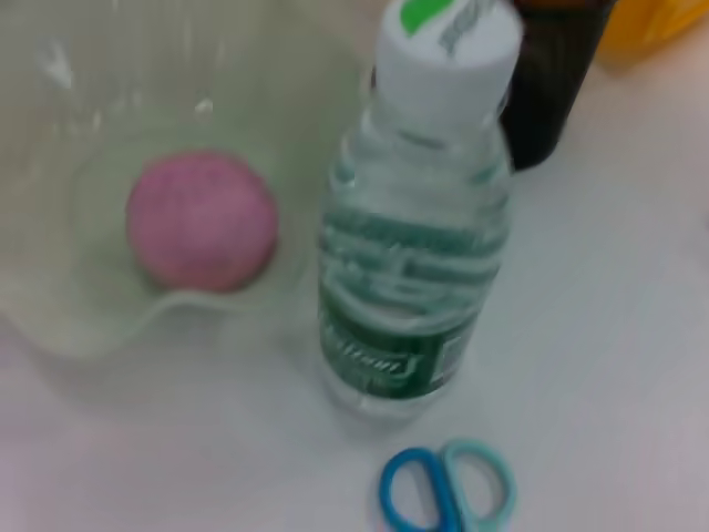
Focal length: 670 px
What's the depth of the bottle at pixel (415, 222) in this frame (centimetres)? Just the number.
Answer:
18.7
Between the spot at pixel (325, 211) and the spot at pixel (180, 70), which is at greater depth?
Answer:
spot at pixel (180, 70)
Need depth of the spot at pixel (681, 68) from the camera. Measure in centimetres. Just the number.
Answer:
42.4
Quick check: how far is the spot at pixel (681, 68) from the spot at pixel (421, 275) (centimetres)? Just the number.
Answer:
31.9
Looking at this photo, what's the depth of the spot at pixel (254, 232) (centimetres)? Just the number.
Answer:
28.9
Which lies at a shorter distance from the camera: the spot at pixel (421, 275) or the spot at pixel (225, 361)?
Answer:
spot at pixel (421, 275)
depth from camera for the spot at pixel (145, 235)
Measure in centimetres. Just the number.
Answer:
28.4
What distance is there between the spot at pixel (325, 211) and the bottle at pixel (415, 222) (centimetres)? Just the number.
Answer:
3.5
